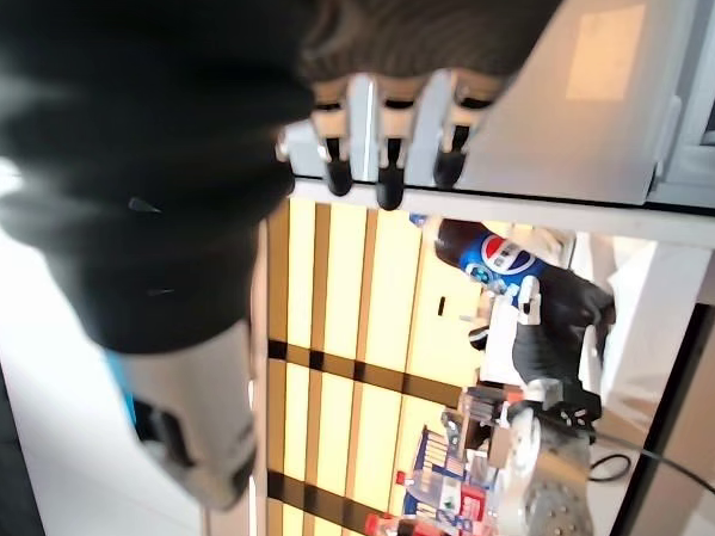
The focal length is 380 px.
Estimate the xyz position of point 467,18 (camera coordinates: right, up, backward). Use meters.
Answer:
(0.020, 0.046, -0.073)

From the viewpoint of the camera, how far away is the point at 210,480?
0.308 ft

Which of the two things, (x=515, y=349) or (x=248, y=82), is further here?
(x=515, y=349)

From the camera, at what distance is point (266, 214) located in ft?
0.23

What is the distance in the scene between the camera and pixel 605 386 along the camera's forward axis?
370 millimetres

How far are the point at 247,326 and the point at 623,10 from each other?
0.39 m

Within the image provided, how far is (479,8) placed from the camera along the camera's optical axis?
7.2cm

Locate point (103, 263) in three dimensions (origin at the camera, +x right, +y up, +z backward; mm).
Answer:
(-41, 1, -59)

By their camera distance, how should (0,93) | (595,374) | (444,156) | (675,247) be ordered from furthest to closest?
(595,374)
(675,247)
(444,156)
(0,93)

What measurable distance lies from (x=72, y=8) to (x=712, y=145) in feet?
1.61

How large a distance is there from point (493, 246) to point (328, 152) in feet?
1.12

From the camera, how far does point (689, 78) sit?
0.34 metres

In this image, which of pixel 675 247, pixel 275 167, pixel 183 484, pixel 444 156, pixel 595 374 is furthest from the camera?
pixel 595 374

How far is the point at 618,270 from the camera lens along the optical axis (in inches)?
15.50

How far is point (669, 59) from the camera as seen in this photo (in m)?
0.31

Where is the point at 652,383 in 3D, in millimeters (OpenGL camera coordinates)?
(264, -105, -348)

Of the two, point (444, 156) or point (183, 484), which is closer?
point (183, 484)

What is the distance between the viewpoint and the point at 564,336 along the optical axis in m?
0.40

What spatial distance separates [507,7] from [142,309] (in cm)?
8.6

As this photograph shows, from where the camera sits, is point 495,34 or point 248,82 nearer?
point 248,82

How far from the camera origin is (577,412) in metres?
0.32

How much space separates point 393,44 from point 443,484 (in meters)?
0.85

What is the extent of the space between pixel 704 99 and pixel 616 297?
192 millimetres
